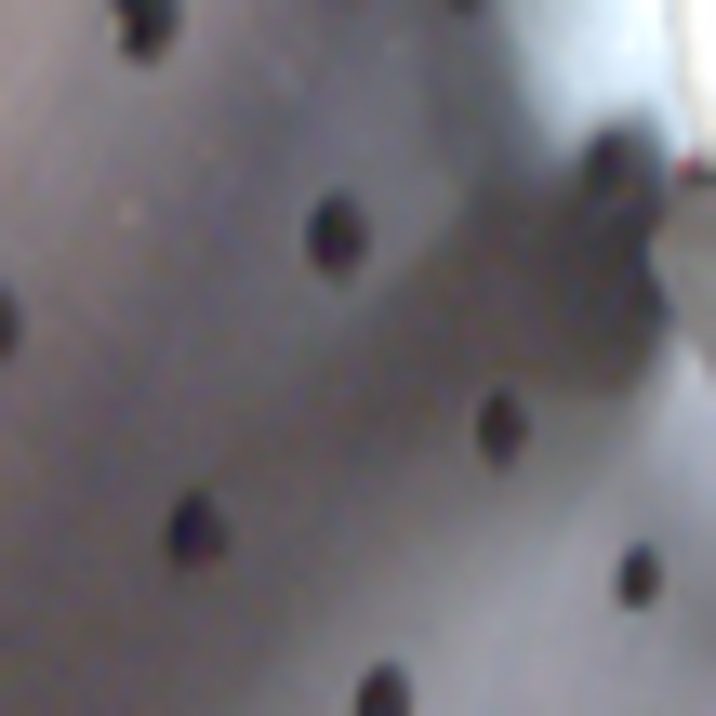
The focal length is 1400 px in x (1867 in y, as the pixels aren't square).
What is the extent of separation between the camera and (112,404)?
0.119 m

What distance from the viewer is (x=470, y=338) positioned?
5.47 inches

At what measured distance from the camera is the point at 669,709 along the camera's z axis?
0.519 ft

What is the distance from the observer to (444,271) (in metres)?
0.137

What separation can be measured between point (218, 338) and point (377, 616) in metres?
0.027

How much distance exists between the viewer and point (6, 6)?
0.364ft

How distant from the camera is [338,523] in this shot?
132 millimetres

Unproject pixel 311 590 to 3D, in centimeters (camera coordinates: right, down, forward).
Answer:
(-0.4, 1.6, 13.1)

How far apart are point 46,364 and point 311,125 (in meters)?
0.030

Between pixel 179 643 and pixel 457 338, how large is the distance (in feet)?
0.119

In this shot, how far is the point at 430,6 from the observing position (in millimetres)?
134

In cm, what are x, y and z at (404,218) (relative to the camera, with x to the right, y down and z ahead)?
(0.4, -1.0, 13.4)

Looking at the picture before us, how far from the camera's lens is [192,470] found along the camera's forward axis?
4.84 inches

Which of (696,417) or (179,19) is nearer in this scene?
(179,19)

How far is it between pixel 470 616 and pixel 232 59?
0.162 feet

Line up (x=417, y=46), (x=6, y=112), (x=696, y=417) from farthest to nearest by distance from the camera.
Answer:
(x=696, y=417) → (x=417, y=46) → (x=6, y=112)

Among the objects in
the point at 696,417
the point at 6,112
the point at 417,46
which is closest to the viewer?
the point at 6,112

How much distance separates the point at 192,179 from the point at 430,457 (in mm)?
33

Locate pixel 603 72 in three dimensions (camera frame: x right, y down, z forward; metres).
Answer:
(0.026, -0.023, 0.146)

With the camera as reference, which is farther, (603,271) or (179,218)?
(603,271)

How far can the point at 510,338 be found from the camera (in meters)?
0.142

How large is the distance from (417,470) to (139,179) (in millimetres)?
36

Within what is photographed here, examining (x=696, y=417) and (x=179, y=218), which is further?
(x=696, y=417)
